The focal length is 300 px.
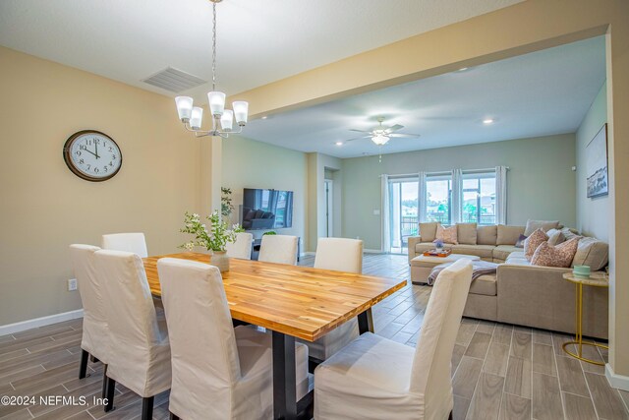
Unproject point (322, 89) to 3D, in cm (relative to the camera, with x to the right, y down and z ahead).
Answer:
(9, -129, 325)

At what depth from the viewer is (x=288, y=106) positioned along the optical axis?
355cm

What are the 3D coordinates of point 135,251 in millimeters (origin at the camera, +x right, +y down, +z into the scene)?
(-1820, 419, 3092)

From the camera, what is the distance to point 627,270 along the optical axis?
197 cm

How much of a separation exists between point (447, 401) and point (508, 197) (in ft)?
21.2

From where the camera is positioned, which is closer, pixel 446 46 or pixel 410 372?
pixel 410 372

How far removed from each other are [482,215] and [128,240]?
7.09 m

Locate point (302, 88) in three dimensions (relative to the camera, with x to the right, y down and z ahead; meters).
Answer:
(-0.14, -1.36, 3.41)

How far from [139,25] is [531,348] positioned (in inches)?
171

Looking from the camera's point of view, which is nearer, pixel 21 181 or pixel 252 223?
pixel 21 181

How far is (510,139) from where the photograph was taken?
6609mm

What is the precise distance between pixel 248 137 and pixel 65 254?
3719 mm

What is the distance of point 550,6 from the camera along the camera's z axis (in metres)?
2.16

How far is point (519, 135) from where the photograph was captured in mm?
6246

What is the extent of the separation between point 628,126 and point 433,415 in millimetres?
2174

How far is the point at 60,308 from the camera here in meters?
3.27

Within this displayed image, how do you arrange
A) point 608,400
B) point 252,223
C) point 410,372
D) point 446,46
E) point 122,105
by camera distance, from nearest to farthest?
point 410,372 → point 608,400 → point 446,46 → point 122,105 → point 252,223

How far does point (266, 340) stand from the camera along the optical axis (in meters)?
1.72

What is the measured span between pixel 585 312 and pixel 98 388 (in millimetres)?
4018

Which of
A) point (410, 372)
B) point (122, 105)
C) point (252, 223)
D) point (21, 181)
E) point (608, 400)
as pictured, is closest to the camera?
point (410, 372)

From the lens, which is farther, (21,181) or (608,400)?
(21,181)

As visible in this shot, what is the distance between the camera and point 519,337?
9.50 feet

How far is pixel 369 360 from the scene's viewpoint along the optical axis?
4.86 feet
